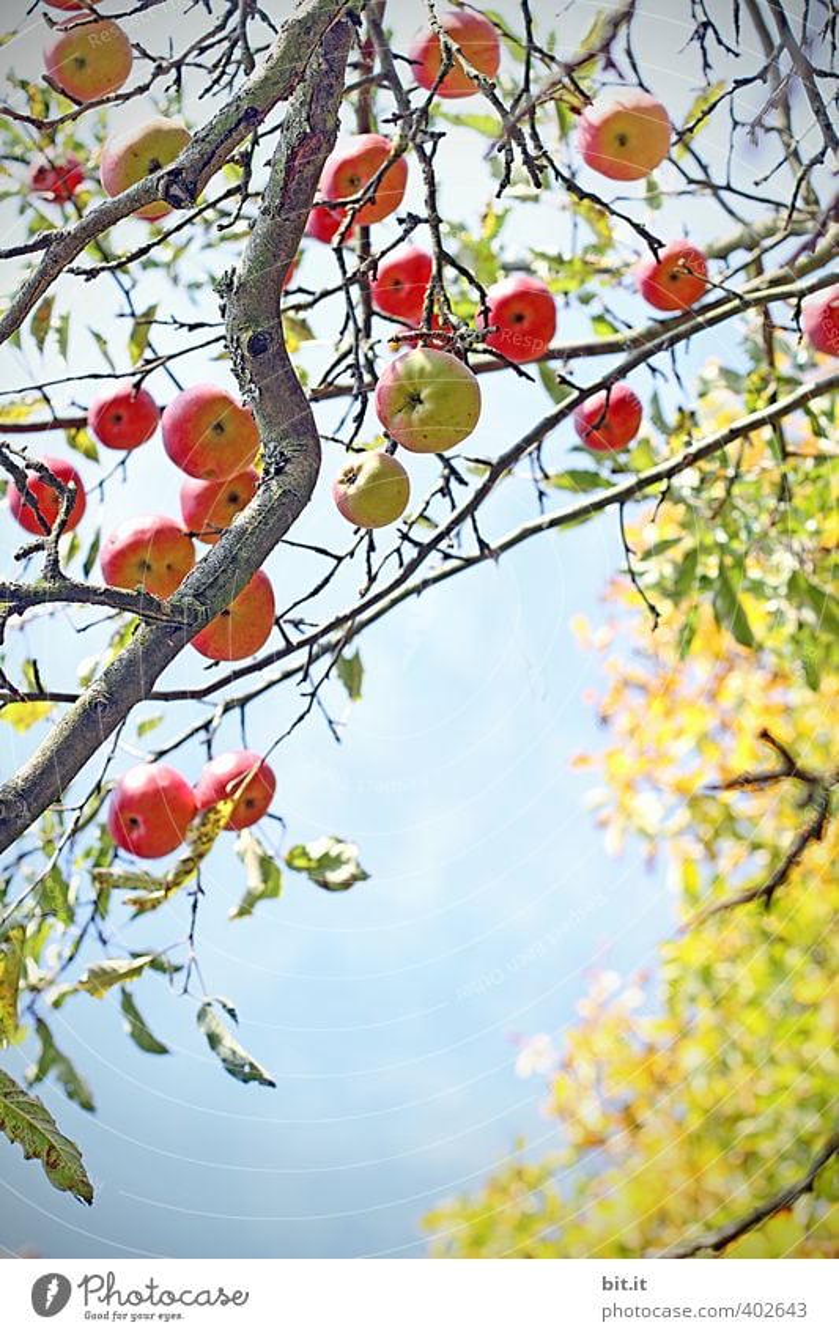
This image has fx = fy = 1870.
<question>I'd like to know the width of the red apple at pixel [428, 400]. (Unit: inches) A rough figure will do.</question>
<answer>Roughly 3 in.</answer>
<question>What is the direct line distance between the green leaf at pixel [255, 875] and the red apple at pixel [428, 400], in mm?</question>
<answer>Roughly 495 mm.</answer>
